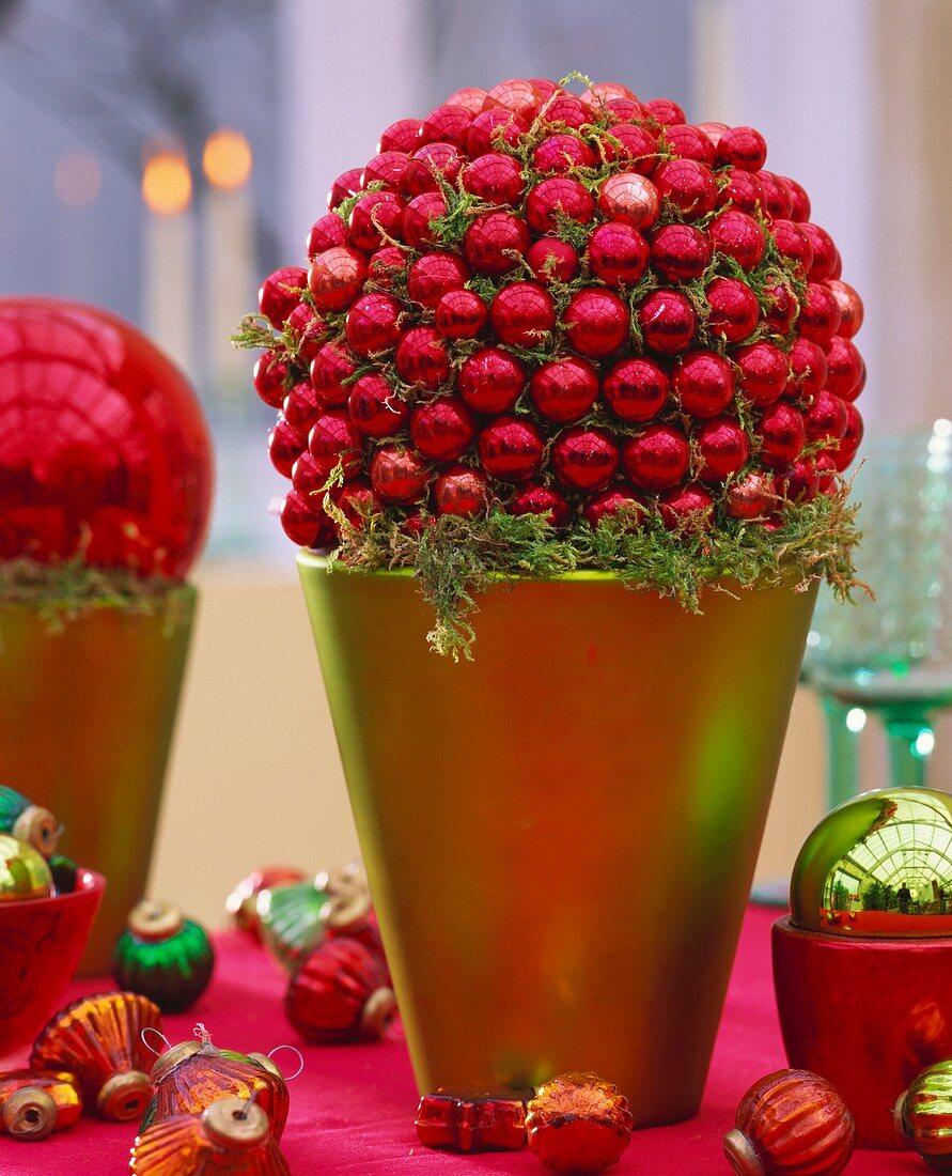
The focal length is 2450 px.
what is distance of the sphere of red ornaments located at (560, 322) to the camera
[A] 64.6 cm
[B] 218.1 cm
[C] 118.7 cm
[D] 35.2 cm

[A]

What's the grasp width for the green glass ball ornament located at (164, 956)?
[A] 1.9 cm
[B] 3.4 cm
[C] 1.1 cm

[B]

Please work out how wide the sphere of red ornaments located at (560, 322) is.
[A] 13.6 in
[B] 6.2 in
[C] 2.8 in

[B]

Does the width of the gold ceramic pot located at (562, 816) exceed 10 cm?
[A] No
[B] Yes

[B]

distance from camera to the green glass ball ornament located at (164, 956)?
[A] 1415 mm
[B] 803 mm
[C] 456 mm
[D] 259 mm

[B]

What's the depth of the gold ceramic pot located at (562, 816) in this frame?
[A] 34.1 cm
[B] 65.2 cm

[B]

